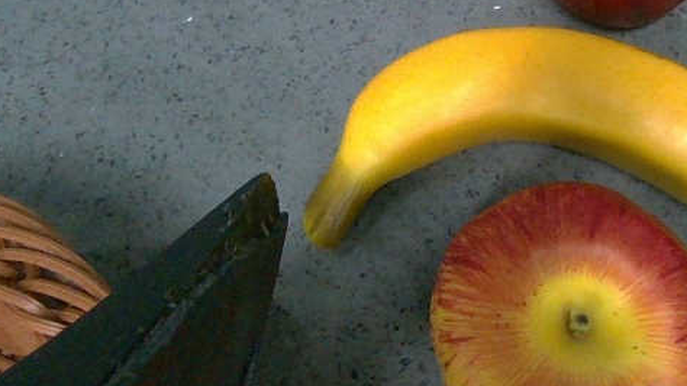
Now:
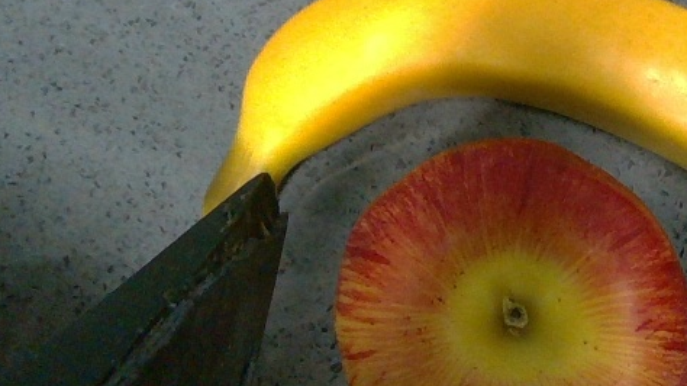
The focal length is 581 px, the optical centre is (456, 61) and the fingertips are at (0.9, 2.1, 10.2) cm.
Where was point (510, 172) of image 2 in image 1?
[582, 208]
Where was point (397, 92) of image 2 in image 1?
[474, 133]
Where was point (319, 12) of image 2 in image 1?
[417, 60]
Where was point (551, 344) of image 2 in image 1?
[608, 346]
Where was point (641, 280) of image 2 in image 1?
[681, 304]
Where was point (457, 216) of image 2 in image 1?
[539, 240]
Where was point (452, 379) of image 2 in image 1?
[532, 364]
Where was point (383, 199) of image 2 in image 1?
[478, 221]
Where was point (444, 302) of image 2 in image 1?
[526, 305]
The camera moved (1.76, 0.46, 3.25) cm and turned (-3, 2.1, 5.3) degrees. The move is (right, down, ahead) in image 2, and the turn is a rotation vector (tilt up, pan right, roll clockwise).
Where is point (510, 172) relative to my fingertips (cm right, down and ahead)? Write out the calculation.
In image 1: (582, 208)
Lens distortion: small
Corrected for the turn = (582, 208) rotated by (3, -2.1, -5.3) degrees = (570, 164)
Disparity in x = 570 - 510 = 60 px
Pixels from centre = 570 - 456 = 114 px
Depth = (focal length * move right - pixels from centre * move ahead) / disparity = (581 * 1.76 - 114 * 3.25) / 60 = (1022.56 - 370.5) / 60 = 652.06 / 60 = 10.9 cm
Right of the camera = (x - centre x) * depth / focal length = (510 - 456) * 10.9 / 581 = 1.0 cm
Down from the camera = (y - centre y) * depth / focal length = (172 - 61) * 10.9 / 581 = 2.1 cm
Offset = (right, down, depth) - fingertips = (1.0, 2.1, 10.9) - (0.9, 2.1, 10.2) = (0.1, 0.0, 0.7) cm
Would the fingertips close on that exact spot? maybe
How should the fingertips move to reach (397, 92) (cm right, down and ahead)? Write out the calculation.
In image 1: (474, 133)
Lens distortion: small
Corrected for the turn = (474, 133) rotated by (3, -2.1, -5.3) degrees = (458, 101)
Disparity in x = 458 - 397 = 61 px
Pixels from centre = 458 - 456 = 2 px
Depth = (focal length * move right - pixels from centre * move ahead) / disparity = (581 * 1.76 - 2 * 3.25) / 61 = (1022.56 - 6.5) / 61 = 1016.06 / 61 = 16.7 cm
Right of the camera = (x - centre x) * depth / focal length = (397 - 456) * 16.7 / 581 = -1.7 cm
Down from the camera = (y - centre y) * depth / focal length = (92 - 61) * 16.7 / 581 = 0.9 cm
Offset = (right, down, depth) - fingertips = (-1.7, 0.9, 16.7) - (0.9, 2.1, 10.2) = (-2.6, -1.2, 6.5) cm
Would the fingertips close on that exact spot? no
